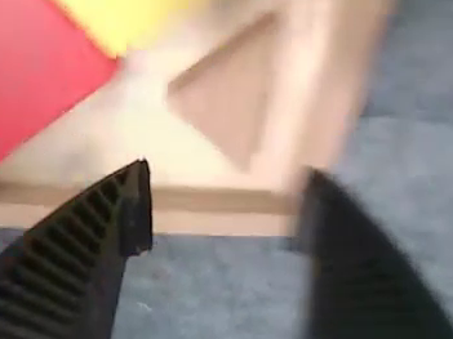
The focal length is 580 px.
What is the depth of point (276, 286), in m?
0.204
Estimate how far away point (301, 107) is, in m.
0.155
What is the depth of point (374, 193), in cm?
18.1
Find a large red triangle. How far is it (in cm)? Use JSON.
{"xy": [3, 59], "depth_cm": 13.9}
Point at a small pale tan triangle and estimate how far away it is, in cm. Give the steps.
Pixel: (221, 94)
Edge pixels: (202, 132), (276, 47)
Span in the image = √((276 - 202)² + (132 - 47)²) = 113 px
Physical span ≈ 3.2 cm
Distance = focal length × physical span / span in the image = 580 × 3.2 / 113 = 16.4 cm
